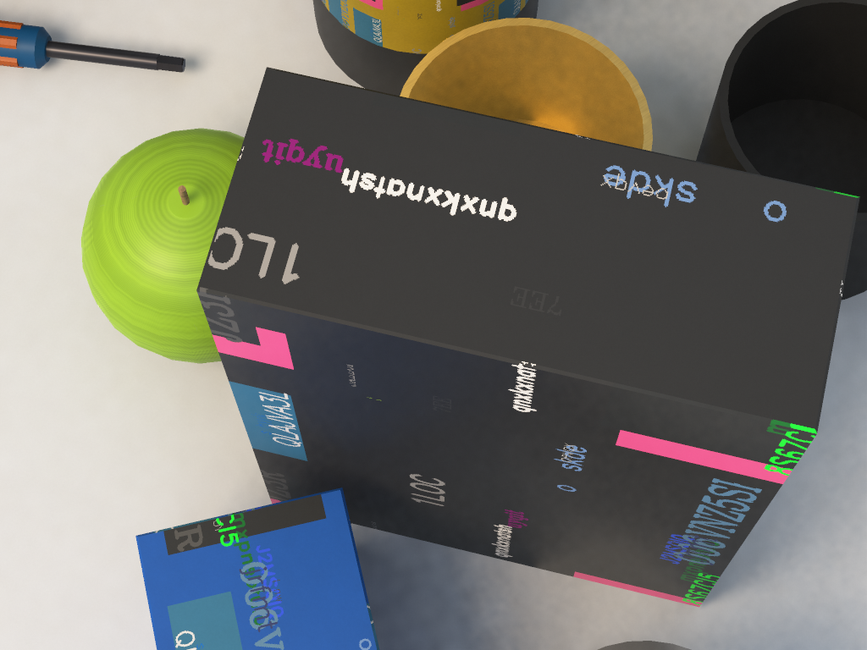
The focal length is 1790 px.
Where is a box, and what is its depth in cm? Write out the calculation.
Pixel: (521, 332)
Edge pixels: (201, 275), (821, 411)
Size in the image = sqrt((821 - 201)^2 + (411 - 275)^2) = 635 px
Actual size ≈ 15.4 cm
Distance from the camera = focal length * actual size / size in the image = 1790 * 15.4 / 635 = 43.4 cm
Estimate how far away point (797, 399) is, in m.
0.430
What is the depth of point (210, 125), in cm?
69.0
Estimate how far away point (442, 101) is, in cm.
65.0
